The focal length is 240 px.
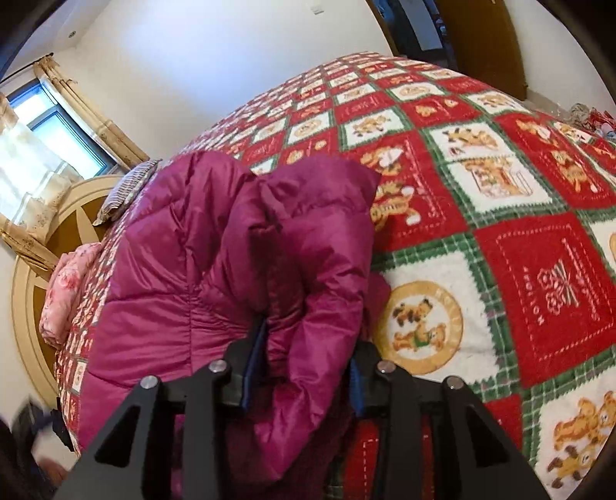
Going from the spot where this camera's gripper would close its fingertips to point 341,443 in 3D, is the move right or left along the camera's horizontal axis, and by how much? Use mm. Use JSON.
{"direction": "right", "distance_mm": 19}

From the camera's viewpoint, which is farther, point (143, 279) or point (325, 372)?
point (143, 279)

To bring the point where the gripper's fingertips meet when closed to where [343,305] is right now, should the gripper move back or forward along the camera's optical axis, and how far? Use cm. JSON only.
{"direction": "back", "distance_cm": 3.0}

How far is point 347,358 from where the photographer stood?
88 millimetres

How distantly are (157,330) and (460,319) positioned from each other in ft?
0.55

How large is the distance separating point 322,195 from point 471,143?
0.560 ft

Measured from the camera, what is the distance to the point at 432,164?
169 mm

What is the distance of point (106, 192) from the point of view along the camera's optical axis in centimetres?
134.4

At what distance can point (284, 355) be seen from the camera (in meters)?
0.11

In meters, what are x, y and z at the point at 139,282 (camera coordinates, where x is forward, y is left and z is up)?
(0.133, 0.110, -0.014)

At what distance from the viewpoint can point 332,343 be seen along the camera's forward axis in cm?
9.0

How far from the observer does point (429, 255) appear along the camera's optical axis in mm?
130

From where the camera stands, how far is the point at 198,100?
1.71 m

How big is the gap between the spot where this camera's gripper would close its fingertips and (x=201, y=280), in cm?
6.5

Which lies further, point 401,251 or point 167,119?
point 167,119

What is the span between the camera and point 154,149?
1.97 meters

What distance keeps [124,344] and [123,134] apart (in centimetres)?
234.6

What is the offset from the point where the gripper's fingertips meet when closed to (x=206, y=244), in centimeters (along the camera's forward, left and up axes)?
(0.4, 5.8, 4.8)

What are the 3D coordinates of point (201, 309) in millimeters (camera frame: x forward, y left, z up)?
(125, 57, -27)

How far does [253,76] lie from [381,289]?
2.30 meters

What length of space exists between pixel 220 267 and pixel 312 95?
586 mm

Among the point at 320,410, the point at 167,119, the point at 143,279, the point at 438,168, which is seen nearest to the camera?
the point at 320,410

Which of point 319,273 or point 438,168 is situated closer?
point 319,273

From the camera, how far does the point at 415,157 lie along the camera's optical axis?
0.19m

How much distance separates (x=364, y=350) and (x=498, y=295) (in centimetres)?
8.3

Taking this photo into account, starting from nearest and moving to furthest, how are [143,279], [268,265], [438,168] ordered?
[268,265], [143,279], [438,168]

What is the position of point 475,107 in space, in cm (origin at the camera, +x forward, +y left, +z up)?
(18.5, -21.8, 19.3)
